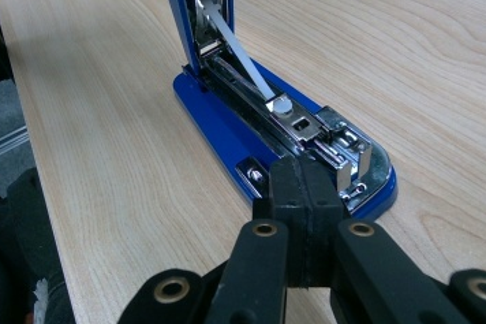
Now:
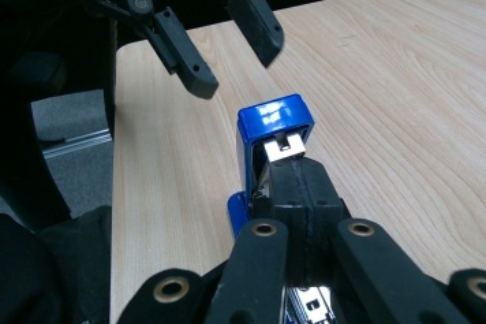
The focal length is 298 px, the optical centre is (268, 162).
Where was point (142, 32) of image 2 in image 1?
moved
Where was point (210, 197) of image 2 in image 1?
[152, 91]
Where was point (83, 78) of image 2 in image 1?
out of view
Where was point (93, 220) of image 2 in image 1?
[22, 181]
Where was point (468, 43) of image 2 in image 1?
out of view
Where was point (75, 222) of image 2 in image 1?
[6, 199]
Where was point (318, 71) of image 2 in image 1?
out of view
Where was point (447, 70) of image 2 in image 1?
out of view
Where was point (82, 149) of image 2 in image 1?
[9, 152]
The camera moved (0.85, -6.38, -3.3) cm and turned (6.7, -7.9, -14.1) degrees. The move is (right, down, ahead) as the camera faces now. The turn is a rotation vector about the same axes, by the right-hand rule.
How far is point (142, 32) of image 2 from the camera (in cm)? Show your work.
In image 1: it moved, so can't triangulate
Depth by eye ≈ 14.0 cm
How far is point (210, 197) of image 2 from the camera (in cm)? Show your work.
In image 1: (152, 91)
Lens distortion: small
With the camera's turn undone = (152, 91) rotated by (-6.7, 7.9, 14.1) degrees = (214, 109)
Disparity in y = 109 − 197 = -88 px
Pixels from centre = 109 − 162 = -53 px
Depth = (focal length × move down − pixels from centre × move ahead) / disparity = (298 × (-6.38) − (-53) × (-3.3)) / (-88) = (-1901.24 − 174.9) / (-88) = -2076.14 / (-88) = 23.6 cm
